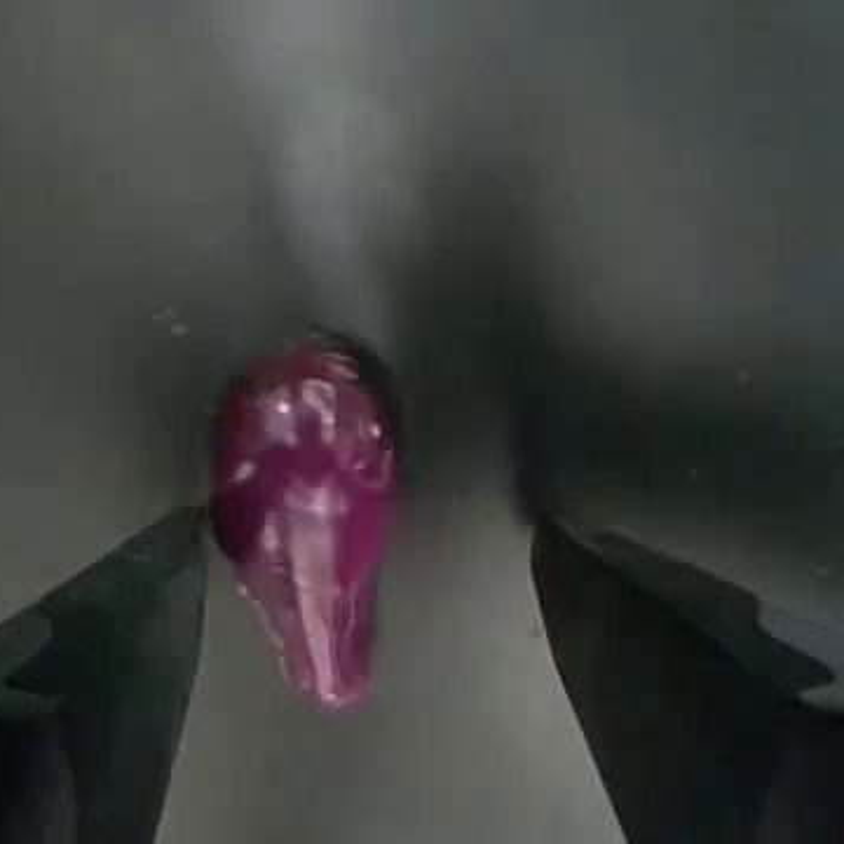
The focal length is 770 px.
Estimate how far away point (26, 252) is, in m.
0.124
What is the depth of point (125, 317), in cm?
12.3
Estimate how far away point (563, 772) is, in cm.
12.5
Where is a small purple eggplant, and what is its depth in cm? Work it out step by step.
Location: (303, 516)
Endpoints: (209, 507), (382, 524)
Size in pixels = √((382 − 209)² + (524 − 507)²) = 174 px
Physical size ≈ 2.4 cm
Distance = focal length × physical size ÷ size in pixels = 770 × 2.4 ÷ 174 = 10.6 cm
